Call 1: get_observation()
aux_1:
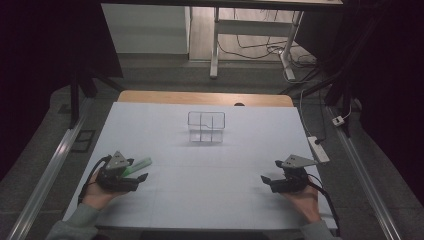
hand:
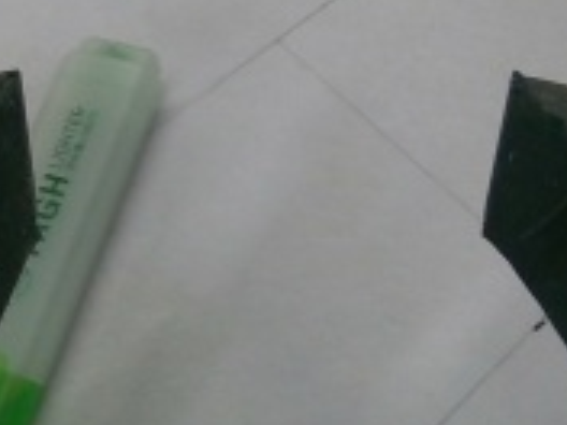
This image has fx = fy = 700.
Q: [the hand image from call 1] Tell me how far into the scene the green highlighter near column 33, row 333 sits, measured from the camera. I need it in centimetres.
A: 14.1 cm.
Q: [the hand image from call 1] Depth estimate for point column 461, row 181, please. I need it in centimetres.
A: 16.8 cm.
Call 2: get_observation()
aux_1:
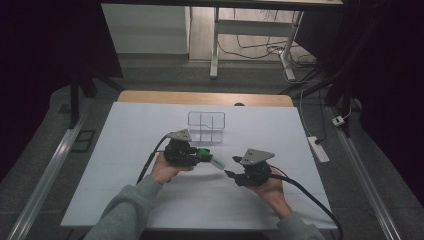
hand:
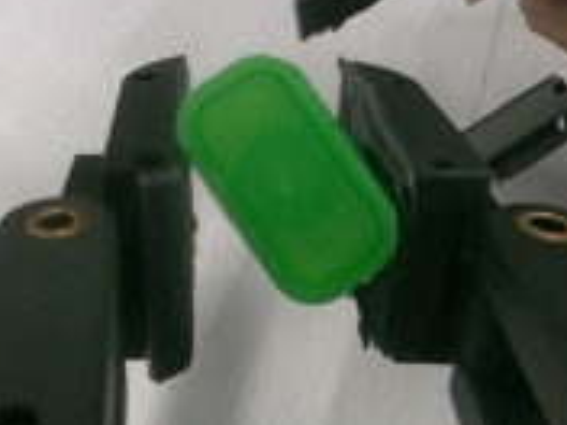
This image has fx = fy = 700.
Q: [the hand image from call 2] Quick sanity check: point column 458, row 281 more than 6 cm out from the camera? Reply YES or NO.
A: YES.
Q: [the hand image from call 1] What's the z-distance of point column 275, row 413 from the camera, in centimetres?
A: 14.4 cm.
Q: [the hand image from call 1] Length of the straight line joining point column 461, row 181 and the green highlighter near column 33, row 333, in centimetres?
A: 10.2 cm.
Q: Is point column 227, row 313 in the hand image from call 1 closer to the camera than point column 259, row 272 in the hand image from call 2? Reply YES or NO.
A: YES.
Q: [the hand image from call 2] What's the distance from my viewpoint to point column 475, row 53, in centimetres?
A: 34.1 cm.
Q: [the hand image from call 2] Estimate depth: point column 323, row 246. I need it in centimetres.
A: 8.7 cm.
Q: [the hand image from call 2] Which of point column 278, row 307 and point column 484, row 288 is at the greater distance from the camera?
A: Point column 278, row 307.
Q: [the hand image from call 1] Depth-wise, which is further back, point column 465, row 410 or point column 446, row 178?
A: Point column 446, row 178.
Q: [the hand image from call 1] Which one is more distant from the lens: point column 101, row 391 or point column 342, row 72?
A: Point column 342, row 72.
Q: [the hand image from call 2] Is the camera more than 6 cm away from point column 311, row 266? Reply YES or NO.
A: YES.
